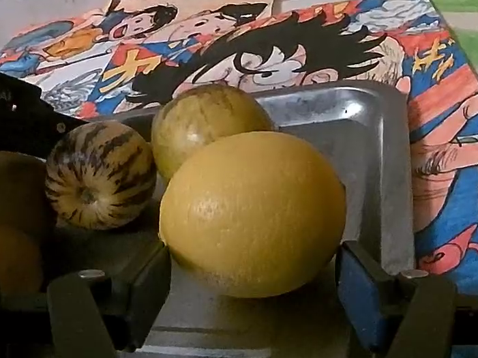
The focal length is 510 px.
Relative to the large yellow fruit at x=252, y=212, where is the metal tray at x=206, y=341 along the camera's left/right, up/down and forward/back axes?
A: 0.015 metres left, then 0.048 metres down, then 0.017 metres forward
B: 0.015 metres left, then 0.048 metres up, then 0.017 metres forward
A

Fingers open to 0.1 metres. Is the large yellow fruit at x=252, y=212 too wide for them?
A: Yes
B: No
B

